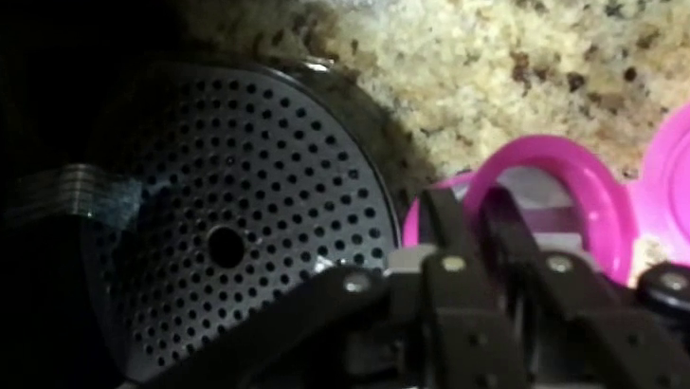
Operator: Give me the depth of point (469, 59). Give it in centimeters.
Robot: 21.8cm
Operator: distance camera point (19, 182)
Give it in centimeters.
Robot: 22.4cm
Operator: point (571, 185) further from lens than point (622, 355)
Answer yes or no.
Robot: yes
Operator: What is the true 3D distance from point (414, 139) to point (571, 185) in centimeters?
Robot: 7.4cm
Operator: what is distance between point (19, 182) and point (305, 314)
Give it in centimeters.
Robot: 15.0cm
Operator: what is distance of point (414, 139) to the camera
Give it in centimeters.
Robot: 23.0cm
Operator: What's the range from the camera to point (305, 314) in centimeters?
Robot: 11.3cm
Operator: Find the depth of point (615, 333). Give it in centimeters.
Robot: 10.2cm
